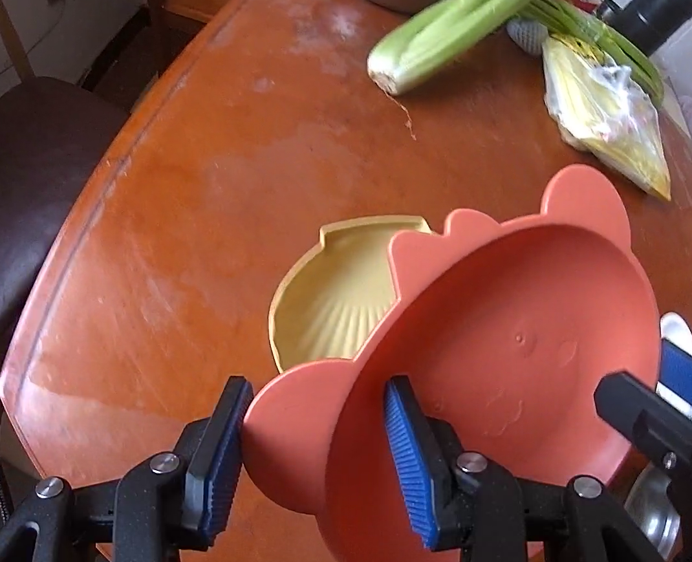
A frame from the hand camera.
Question: So which is further, the spot at pixel (83, 397) or the spot at pixel (505, 381)?
Answer: spot at pixel (83, 397)

Question: which is deeper the spot at pixel (312, 513) or the spot at pixel (643, 205)
Answer: spot at pixel (643, 205)

Question: From this vantage point, how far off is the spot at pixel (407, 265), in inches? Leave out the unit.
Answer: 4.1

Question: Tell me how far into the scene the spot at pixel (43, 225) sits, measured from the camera. (in inches) Leave out the unit.
Answer: 19.2

